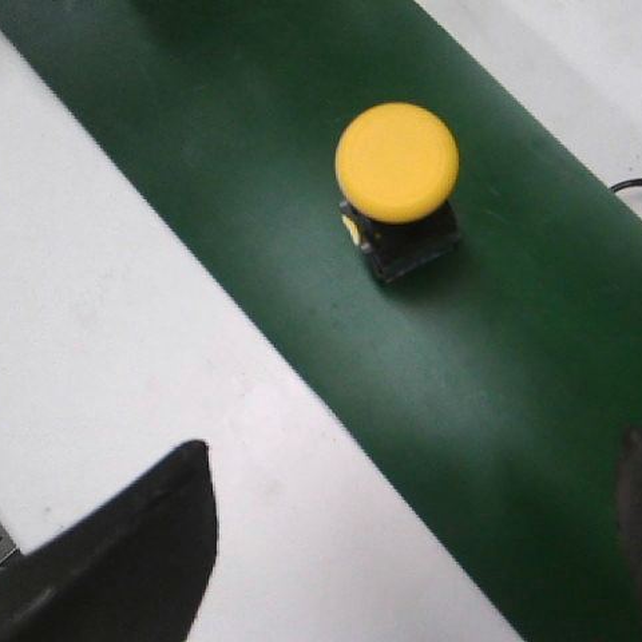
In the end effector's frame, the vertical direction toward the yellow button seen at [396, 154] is up.
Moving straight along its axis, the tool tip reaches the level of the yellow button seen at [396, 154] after 11.3 cm.
